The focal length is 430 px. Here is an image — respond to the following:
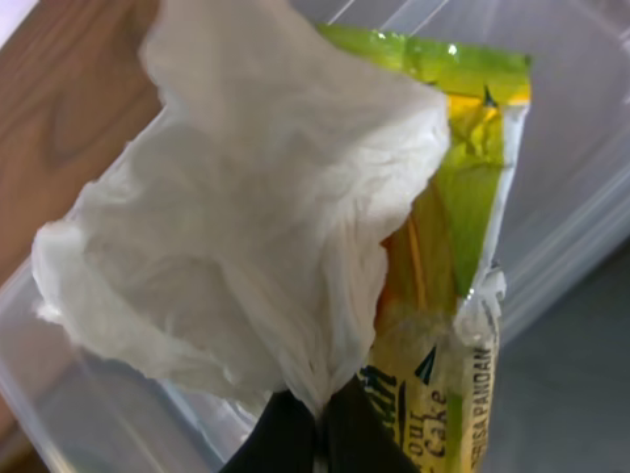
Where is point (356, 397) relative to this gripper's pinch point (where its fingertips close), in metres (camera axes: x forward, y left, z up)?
(-0.021, -0.008, 0.006)

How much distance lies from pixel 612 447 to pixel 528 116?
16.7 cm

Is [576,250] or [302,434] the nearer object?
[302,434]

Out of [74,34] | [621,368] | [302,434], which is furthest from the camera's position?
[74,34]

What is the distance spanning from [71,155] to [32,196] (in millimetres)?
41

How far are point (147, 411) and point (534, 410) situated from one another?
21.3 centimetres

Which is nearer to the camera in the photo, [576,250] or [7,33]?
[576,250]

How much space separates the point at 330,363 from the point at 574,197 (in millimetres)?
186

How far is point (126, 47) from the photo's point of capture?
0.922ft

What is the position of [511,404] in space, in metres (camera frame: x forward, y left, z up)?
(0.216, -0.099, -0.085)

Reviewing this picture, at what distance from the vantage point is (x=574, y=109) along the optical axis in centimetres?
21.4

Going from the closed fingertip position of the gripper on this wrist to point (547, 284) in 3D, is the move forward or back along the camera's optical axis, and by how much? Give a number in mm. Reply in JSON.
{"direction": "forward", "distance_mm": 120}

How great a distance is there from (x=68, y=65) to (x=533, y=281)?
32.3 centimetres

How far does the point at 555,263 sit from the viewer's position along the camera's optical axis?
8.45 inches

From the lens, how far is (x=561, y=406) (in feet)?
0.691

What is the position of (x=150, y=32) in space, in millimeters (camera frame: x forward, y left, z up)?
(278, 109, 135)

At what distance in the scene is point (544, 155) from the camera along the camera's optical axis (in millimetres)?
215

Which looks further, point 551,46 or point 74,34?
point 74,34

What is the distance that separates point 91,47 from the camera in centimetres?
28.7

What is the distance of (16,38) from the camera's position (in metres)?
0.301

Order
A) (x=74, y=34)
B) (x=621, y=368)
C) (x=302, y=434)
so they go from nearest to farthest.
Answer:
1. (x=302, y=434)
2. (x=621, y=368)
3. (x=74, y=34)

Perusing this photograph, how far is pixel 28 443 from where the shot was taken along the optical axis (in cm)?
27.2

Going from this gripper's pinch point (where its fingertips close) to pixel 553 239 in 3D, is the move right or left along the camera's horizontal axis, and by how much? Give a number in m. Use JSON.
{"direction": "right", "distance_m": 0.122}

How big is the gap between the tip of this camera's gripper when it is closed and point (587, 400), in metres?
0.182

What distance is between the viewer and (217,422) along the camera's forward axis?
243 millimetres

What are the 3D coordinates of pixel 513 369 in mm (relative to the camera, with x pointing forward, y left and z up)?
(216, -101, -68)
